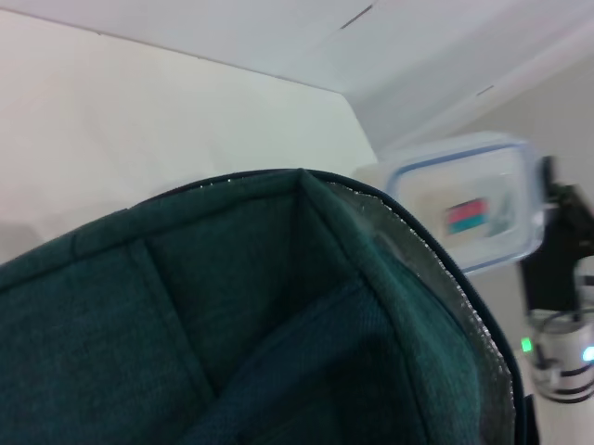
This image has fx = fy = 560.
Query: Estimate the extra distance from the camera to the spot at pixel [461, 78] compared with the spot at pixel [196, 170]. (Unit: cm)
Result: 57.9
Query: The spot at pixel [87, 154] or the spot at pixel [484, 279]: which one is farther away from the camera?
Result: spot at pixel [484, 279]
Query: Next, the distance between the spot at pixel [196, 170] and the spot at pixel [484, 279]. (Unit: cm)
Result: 137.3
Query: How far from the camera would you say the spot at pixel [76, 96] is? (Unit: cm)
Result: 41.5
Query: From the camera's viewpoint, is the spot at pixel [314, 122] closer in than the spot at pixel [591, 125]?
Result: yes
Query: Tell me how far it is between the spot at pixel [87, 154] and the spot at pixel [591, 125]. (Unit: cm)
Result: 133.8
